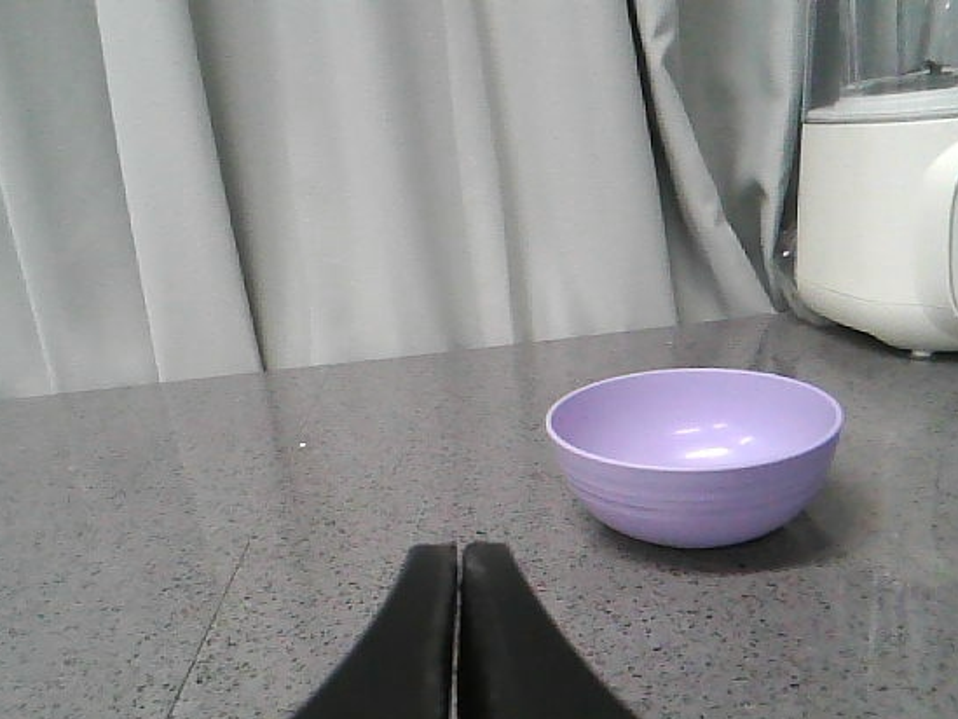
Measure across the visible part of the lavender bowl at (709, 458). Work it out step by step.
Real size ~ 11.7 cm
Edges: (557, 458), (831, 458)
Size in pixels = 831 - 557 = 274 px
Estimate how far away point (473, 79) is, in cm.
72.8
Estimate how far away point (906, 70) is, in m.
0.691
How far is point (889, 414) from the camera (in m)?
0.519
